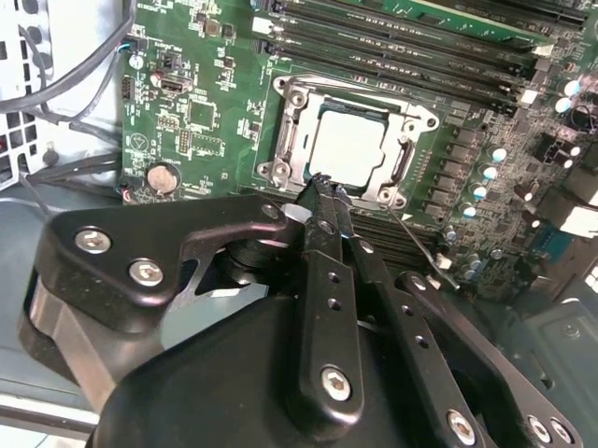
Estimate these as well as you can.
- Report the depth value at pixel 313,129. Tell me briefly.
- Roughly 0.23 meters.
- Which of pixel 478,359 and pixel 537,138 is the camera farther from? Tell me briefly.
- Probably pixel 537,138.
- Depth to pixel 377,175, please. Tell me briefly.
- Roughly 0.23 meters.
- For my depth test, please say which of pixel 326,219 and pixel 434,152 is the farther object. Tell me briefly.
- I'd go with pixel 434,152.
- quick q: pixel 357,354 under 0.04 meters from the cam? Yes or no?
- no
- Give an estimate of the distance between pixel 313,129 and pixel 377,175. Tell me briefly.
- Somewhere around 0.05 meters.
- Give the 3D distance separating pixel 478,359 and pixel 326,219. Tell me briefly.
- Approximately 0.06 meters.
